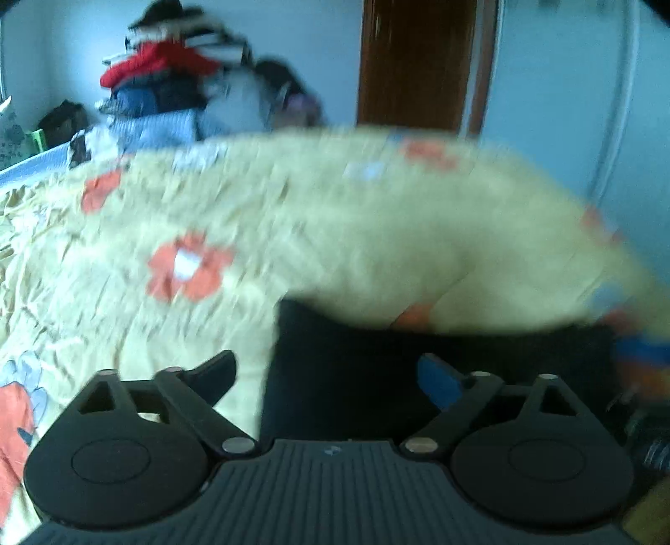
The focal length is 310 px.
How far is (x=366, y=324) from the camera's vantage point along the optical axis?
22.6 centimetres

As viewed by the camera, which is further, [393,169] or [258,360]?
[393,169]

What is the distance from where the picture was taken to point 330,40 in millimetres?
1771

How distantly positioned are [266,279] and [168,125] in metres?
0.805

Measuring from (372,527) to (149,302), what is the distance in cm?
24.9

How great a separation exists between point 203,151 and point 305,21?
6.550 feet

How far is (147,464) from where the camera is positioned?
0.157 feet

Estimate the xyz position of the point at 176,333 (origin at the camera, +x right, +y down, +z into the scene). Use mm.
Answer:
(-116, 38, 208)

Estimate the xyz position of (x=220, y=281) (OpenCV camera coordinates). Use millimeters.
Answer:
(-94, -1, 251)

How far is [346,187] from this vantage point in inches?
15.09

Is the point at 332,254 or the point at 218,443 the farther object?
the point at 332,254

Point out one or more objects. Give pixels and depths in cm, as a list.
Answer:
- yellow flowered bedspread [251, 235]: 30.1 cm
- brown wooden door [414, 63]: 189.3 cm

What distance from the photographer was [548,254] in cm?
29.8

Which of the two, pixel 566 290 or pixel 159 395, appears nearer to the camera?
pixel 159 395

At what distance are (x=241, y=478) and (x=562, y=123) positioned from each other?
1.186 metres

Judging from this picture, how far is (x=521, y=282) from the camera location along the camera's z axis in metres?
0.259

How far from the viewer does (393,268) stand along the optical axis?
27.1cm

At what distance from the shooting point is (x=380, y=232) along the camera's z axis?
0.310 metres
